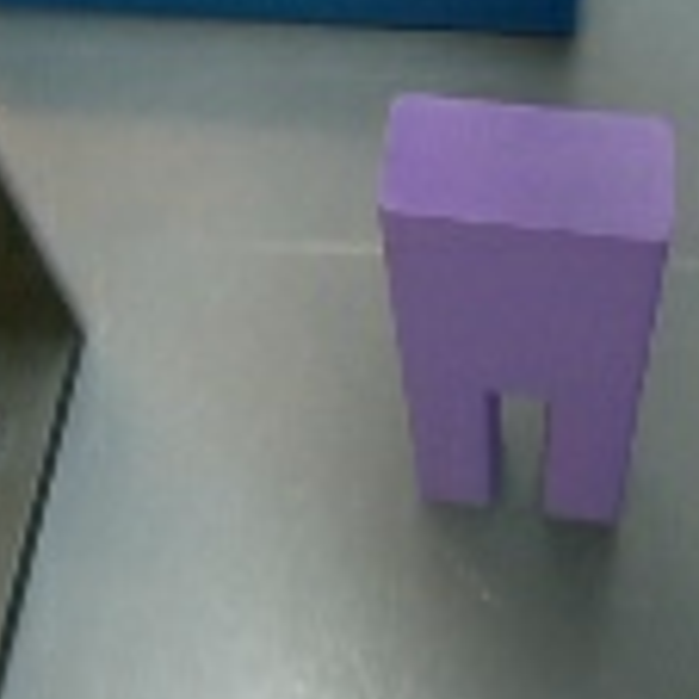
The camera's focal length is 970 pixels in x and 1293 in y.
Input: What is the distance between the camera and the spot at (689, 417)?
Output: About 25.4 centimeters.
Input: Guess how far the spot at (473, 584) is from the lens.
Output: Close to 24.7 centimeters.
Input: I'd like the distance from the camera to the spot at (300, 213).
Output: The spot at (300, 213) sits about 29.6 centimeters away.
